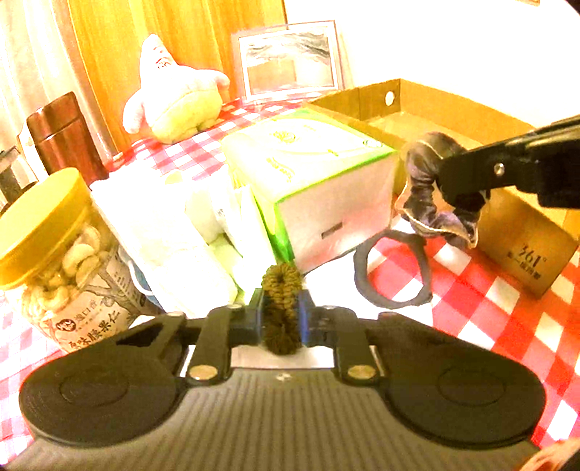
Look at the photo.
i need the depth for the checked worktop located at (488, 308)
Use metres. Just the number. 0.154
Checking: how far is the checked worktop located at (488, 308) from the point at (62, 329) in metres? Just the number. 0.289
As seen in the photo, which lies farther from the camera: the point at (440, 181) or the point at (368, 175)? point at (368, 175)
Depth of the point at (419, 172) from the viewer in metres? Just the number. 0.136
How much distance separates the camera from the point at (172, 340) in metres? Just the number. 0.074
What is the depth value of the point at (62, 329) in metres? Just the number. 0.112
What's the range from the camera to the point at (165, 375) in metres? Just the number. 0.054
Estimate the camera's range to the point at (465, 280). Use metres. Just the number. 0.177
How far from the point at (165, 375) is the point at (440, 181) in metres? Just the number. 0.148
